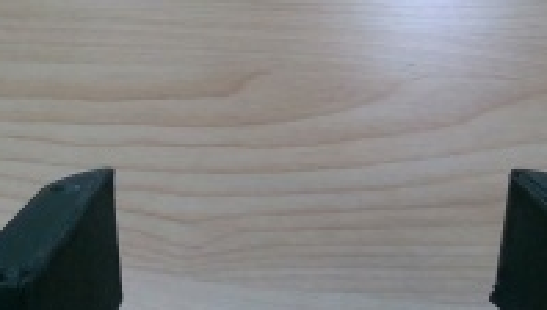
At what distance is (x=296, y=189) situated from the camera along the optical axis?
0.612 feet

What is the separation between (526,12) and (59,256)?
0.688 feet

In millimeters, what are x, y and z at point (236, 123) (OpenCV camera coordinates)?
(-13, -11, 206)

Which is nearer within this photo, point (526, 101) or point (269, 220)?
point (269, 220)

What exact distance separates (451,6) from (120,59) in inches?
5.12

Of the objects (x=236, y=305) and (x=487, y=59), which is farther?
(x=487, y=59)

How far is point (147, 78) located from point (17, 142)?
51 mm

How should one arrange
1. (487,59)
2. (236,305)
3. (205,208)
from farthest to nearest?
(487,59) → (205,208) → (236,305)

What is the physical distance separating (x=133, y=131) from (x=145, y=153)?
11 mm

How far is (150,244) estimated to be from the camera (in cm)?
17.7

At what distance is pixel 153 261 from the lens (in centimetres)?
17.4

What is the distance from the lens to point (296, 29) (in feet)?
0.770

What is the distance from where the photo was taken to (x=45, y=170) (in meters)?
0.198

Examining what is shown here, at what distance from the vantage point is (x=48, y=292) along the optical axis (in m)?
0.070

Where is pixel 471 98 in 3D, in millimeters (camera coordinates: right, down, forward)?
(67, -19, 205)

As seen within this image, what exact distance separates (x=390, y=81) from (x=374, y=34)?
0.026 meters

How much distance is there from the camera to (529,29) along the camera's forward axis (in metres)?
0.224

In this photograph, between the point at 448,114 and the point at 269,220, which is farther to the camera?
the point at 448,114

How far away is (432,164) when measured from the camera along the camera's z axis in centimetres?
18.9

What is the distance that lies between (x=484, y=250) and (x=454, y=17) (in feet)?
0.333

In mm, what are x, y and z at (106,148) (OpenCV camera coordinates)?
(-57, -2, 202)

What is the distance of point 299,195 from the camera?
18.5cm

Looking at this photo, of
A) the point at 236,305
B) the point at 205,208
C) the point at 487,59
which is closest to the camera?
the point at 236,305
